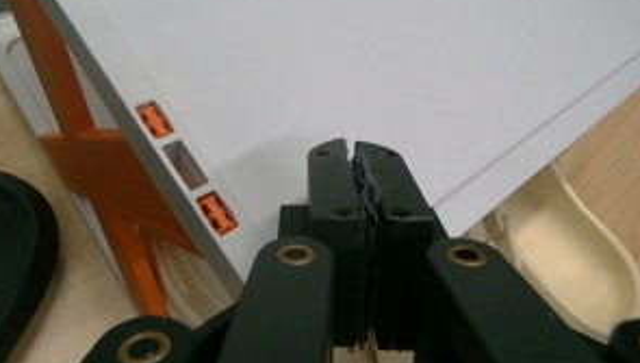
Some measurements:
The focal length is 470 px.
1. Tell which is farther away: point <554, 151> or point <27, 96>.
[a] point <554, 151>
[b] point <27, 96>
[b]
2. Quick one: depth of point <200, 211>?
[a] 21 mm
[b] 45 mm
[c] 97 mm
[c]
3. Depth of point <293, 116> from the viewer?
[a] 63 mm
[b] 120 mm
[b]
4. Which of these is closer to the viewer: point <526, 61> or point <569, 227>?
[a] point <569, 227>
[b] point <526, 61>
[b]
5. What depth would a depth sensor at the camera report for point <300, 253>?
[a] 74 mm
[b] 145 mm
[a]
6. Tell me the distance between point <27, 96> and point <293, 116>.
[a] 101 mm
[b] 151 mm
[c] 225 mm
[c]
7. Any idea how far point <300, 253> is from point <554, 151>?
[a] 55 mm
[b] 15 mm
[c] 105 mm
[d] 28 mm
[c]
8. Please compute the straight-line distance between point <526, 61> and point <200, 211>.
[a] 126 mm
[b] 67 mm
[a]
